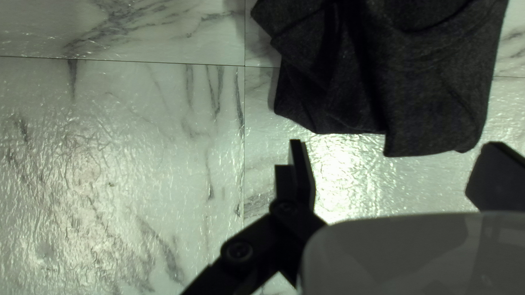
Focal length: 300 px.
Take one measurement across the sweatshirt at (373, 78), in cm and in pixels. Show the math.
Physical size ≈ 16.7 cm
Edges: (279, 78), (492, 78)
Size in pixels = 492 - 279 = 213 px
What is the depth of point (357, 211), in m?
0.293
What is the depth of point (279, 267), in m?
0.108
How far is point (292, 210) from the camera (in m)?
0.105
